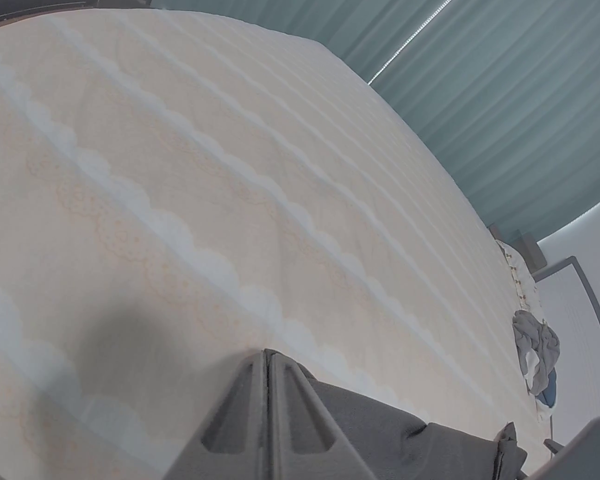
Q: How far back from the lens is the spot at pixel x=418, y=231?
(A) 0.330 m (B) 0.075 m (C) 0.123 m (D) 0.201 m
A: (A) 0.330 m
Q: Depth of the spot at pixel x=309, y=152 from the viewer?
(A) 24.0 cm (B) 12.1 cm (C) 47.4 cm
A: (A) 24.0 cm
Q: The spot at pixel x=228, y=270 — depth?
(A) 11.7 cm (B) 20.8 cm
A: (A) 11.7 cm
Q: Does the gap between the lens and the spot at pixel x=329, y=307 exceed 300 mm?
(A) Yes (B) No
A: (B) No
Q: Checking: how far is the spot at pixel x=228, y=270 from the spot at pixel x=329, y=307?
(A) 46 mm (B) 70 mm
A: (B) 70 mm
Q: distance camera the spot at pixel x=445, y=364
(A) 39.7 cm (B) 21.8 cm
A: (B) 21.8 cm
